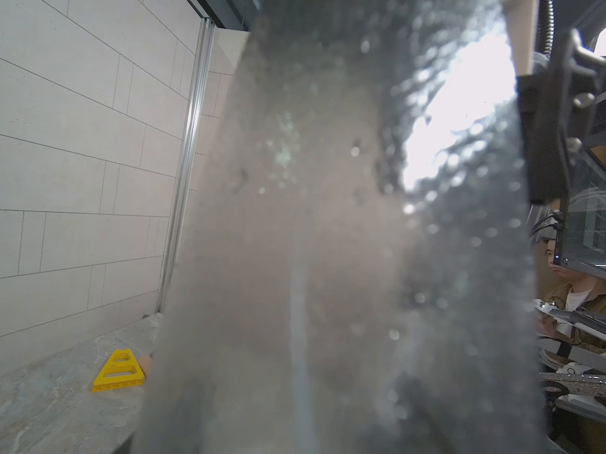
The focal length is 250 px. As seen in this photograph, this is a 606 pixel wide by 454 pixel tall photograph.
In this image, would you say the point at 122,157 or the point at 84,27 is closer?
the point at 84,27

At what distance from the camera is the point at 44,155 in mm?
530

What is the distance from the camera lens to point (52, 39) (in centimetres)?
50.8

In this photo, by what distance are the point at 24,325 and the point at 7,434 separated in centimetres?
22.8

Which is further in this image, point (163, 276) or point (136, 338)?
point (163, 276)

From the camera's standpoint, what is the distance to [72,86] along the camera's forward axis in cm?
55.1

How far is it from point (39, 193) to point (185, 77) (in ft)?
1.641

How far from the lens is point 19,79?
47.6 cm

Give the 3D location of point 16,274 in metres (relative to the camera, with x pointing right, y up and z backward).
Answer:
(-0.597, -0.093, -0.524)

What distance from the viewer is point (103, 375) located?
21.88 inches

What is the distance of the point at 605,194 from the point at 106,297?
1.289m

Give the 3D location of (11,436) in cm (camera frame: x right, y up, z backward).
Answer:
(-47.5, -31.9, -39.6)

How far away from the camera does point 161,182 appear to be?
812 mm

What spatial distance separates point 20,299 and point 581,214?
1.192 meters

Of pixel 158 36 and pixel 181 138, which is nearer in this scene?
pixel 158 36

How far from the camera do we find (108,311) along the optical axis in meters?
0.727

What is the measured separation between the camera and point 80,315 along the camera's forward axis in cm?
65.6
